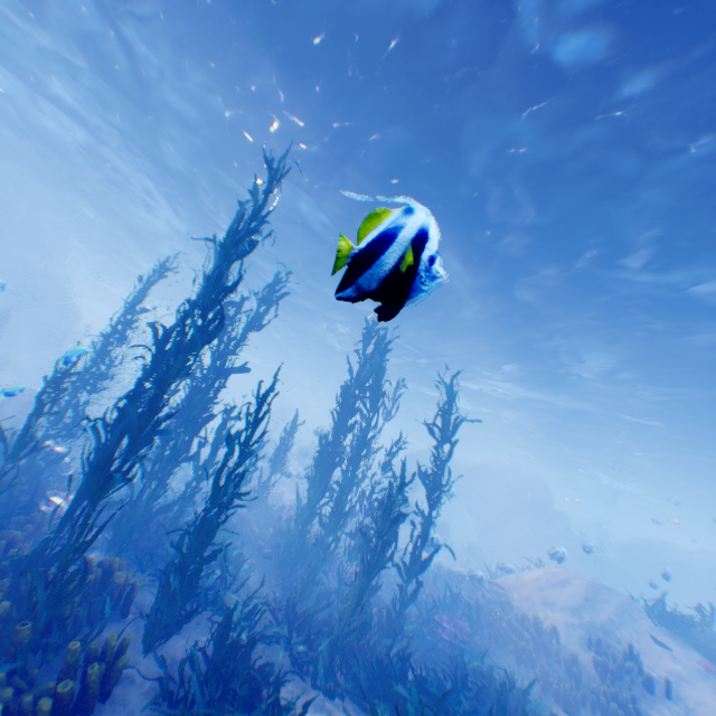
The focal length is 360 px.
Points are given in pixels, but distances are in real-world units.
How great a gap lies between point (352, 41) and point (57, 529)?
11.4 m

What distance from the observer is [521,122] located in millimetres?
8531

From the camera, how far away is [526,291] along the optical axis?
14.2 metres

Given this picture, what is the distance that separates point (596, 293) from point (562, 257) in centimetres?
227

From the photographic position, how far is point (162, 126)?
1333cm

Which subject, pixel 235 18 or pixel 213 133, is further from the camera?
pixel 213 133

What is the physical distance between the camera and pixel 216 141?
1298 centimetres

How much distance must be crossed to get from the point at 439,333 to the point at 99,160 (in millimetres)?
19225

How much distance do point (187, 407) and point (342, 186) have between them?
903 cm

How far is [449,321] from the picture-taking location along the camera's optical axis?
1889 centimetres

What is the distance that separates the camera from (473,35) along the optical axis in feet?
24.1

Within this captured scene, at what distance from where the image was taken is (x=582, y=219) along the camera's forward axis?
33.9 ft

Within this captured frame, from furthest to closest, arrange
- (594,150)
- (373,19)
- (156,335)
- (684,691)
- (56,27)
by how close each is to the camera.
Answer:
(56,27), (684,691), (594,150), (373,19), (156,335)

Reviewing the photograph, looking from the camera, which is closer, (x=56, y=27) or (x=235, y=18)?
(x=235, y=18)

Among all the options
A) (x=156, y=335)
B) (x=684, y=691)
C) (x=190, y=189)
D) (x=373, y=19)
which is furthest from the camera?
(x=190, y=189)

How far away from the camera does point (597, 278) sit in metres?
12.2

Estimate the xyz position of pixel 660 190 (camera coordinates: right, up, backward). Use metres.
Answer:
(7.42, 4.10, -8.78)

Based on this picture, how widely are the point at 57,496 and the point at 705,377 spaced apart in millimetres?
22736

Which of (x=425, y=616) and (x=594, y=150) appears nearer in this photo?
(x=594, y=150)

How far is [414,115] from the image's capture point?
30.7ft

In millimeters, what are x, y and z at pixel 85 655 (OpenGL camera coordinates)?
(-3558, -3879, -4676)

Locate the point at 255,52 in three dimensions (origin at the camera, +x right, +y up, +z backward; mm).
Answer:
(-2678, 8006, -9367)

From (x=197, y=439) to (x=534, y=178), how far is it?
41559 millimetres
